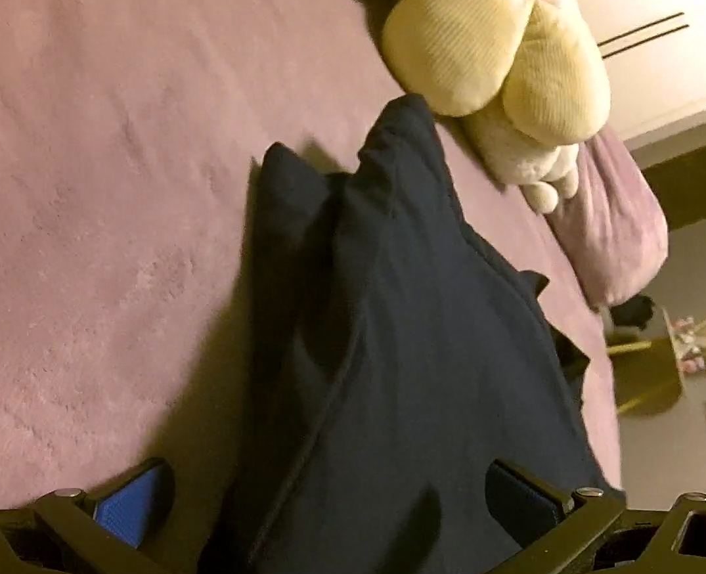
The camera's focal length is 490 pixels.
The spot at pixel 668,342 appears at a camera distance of 202.1 cm.
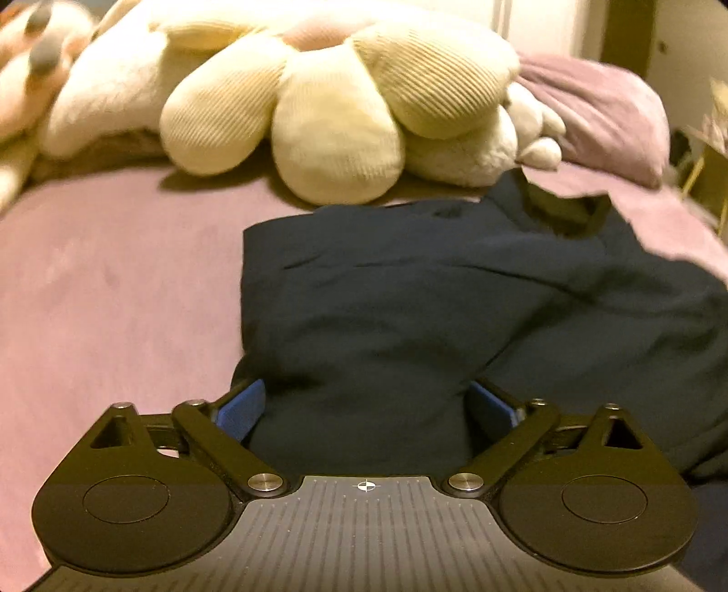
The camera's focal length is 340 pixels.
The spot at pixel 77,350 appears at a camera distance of 19.6 cm.
